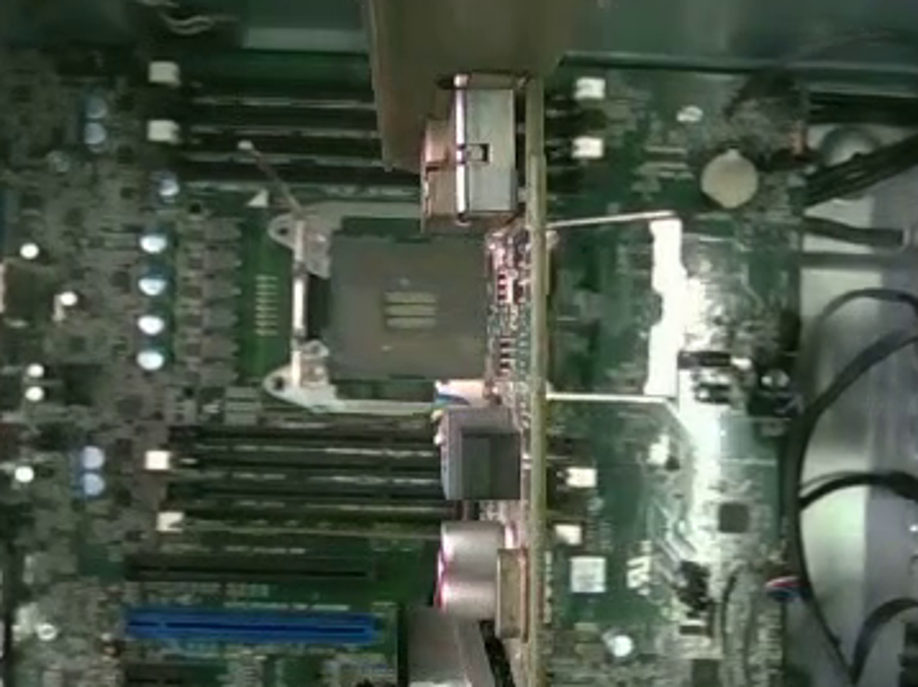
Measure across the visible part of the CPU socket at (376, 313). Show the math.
Physical size ~ 7.5 cm
Edge pixels: (373, 414), (380, 206)
Size in the image = sqrt((380 - 373)**2 + (414 - 206)**2) = 208 px
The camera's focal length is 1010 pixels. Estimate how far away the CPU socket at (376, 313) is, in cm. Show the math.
Distance = focal length * physical size / size in the image = 1010 * 7.5 / 208 = 36.4 cm
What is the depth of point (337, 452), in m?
0.366
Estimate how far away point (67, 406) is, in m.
0.365
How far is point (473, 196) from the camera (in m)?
0.122
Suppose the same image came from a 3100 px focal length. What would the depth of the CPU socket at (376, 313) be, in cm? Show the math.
Distance = focal length * physical size / size in the image = 3100 * 7.5 / 208 = 111.8 cm
